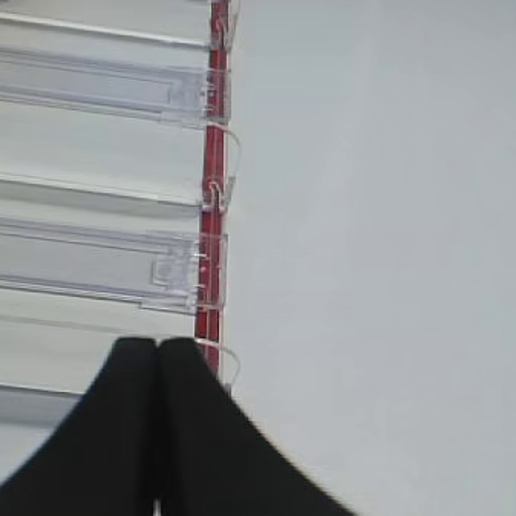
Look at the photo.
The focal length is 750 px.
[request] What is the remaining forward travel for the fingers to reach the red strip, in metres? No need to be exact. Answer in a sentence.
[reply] Counting only the direction the gripper points, the red strip is ahead of the jaw tips by 0.25 metres.
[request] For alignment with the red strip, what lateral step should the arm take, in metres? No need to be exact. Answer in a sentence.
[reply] Measured left/right from the fingertips, the red strip sits 0.03 metres to the right.
